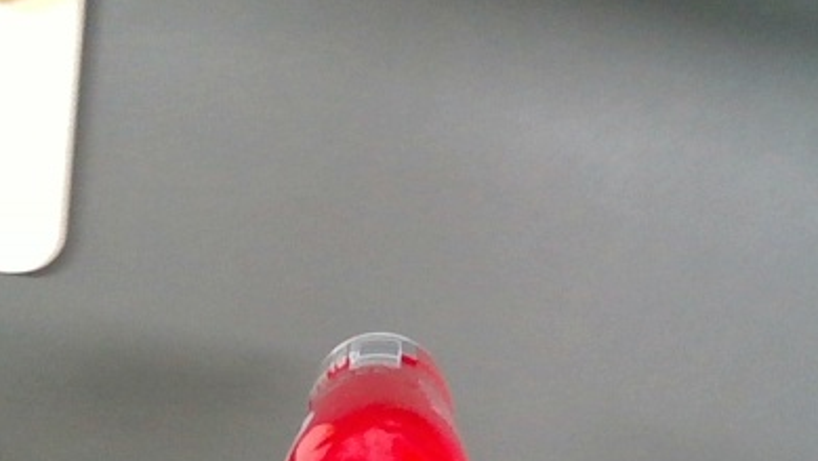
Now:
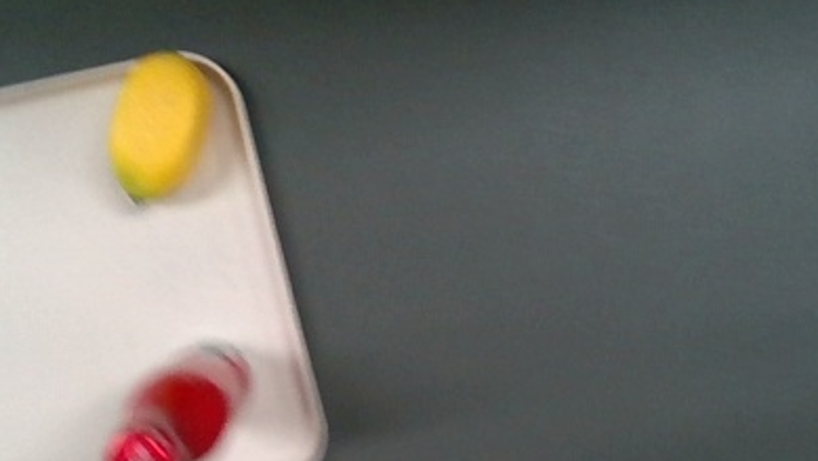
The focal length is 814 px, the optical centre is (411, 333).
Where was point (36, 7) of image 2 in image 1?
out of view
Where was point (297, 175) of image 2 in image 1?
[114, 26]
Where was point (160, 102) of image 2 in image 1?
out of view
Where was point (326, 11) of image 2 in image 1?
out of view
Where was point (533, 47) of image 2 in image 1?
out of view
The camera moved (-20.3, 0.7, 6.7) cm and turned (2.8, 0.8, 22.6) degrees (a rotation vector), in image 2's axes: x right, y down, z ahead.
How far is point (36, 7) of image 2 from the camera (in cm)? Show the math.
In image 1: out of view, so can't triangulate
Depth ≈ 46.7 cm
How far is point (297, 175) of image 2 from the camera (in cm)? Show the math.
In image 1: (114, 26)
Lens distortion: small
Corrected for the turn = (114, 26) rotated by (-2.8, -0.8, -22.6) degrees = (18, 206)
Shift in x = 18 - 297 = -279 px
Pixels from centre = 18 - 411 = -393 px
Depth = (focal length * move right - pixels from centre * move ahead) / shift = (814 * (-20.3) - (-393) * 6.7) / (-279) = (-16524.2 - (-2633.1)) / (-279) = -13891.1 / (-279) = 49.8 cm
